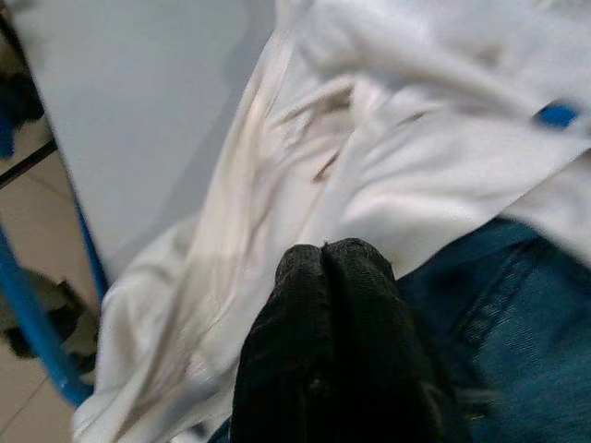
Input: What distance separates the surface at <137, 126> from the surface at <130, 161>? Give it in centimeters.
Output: The distance is about 2.3 cm.
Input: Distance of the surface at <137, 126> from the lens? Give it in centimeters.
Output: Roughly 20.2 cm from the viewpoint.
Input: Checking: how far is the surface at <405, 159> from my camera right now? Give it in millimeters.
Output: 130 mm or so.
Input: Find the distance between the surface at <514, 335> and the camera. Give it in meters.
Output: It's about 0.133 m away.
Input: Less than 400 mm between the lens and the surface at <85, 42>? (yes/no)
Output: Yes
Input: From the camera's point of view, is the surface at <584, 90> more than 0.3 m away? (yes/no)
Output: No
